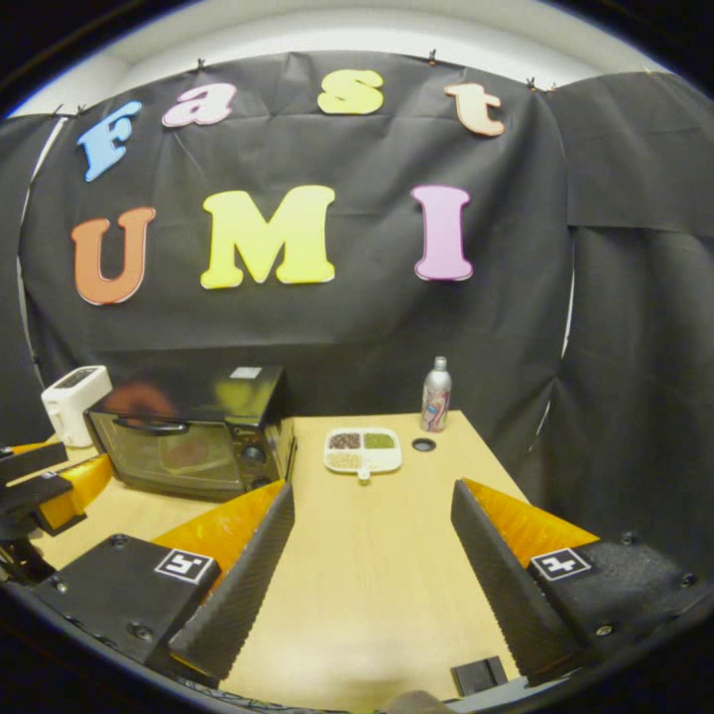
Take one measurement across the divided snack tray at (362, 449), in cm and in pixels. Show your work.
Actual size ≈ 15.7 cm
Edge pixels: (323, 454), (401, 454)
Apparent size = 401 - 323 = 78 px
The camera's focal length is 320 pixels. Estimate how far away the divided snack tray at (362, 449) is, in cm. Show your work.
Distance = focal length * actual size / apparent size = 320 * 15.7 / 78 = 64.4 cm
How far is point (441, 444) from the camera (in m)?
0.654
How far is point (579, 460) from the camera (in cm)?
71.9
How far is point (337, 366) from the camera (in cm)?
81.8
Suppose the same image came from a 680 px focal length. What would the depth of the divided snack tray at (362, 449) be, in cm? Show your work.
Distance = focal length * actual size / apparent size = 680 * 15.7 / 78 = 136.9 cm
